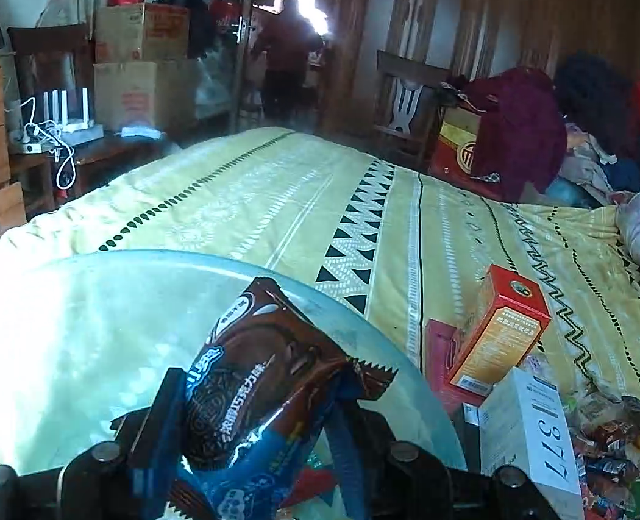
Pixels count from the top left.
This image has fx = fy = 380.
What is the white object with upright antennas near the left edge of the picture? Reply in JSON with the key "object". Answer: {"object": "Wi-Fi router"}
What is the distance between the white box at x=536, y=440 and the pale green translucent basin at x=164, y=258, measured point to point? Tell me briefly. Answer: The distance is about 336 mm.
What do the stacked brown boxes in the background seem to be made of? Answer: They seem to be made of cardboard.
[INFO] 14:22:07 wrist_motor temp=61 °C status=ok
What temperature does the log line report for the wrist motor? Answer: 61 °C
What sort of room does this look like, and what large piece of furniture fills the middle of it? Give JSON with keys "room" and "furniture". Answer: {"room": "bedroom", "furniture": "bed"}
